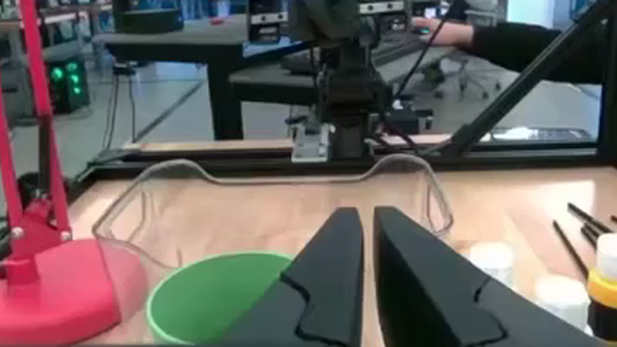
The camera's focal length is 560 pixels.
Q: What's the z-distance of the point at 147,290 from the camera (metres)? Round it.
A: 0.40 metres
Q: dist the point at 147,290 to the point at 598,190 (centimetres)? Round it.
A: 55 centimetres
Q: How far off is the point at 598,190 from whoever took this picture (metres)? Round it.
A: 0.68 metres
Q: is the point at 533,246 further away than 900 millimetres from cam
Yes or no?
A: no
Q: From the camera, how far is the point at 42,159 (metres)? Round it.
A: 0.46 metres
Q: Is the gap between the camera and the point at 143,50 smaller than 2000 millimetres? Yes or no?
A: yes
